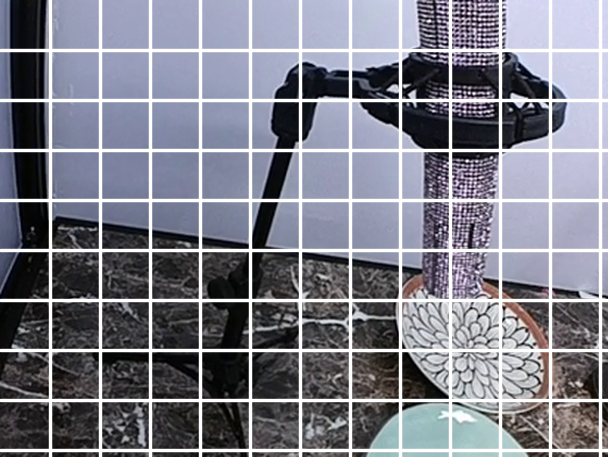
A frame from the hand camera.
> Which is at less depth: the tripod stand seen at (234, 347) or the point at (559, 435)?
Going with the tripod stand seen at (234, 347).
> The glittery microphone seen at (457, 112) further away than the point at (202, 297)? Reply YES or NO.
NO.
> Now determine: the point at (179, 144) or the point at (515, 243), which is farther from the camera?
The point at (515, 243) is more distant.
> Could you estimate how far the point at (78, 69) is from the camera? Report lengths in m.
About 0.474 m from the camera.
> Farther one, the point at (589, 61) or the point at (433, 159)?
It's the point at (589, 61).
